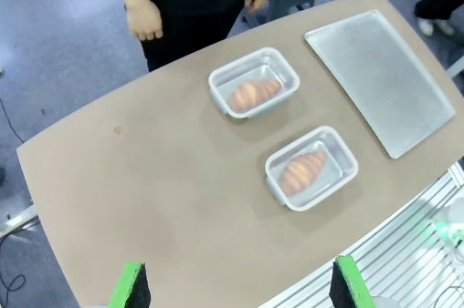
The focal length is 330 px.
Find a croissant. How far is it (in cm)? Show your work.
Pixel: (251, 94)
Endpoints: (248, 81), (260, 104)
Span in the image = √((260 - 248)² + (104 - 81)²) = 26 px
Actual span ≈ 5.9 cm
Depth = focal length · actual span / span in the image = 330 · 5.9 / 26 = 74.9 cm
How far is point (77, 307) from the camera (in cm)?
143.0
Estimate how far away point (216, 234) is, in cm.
68.9
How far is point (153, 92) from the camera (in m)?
0.757
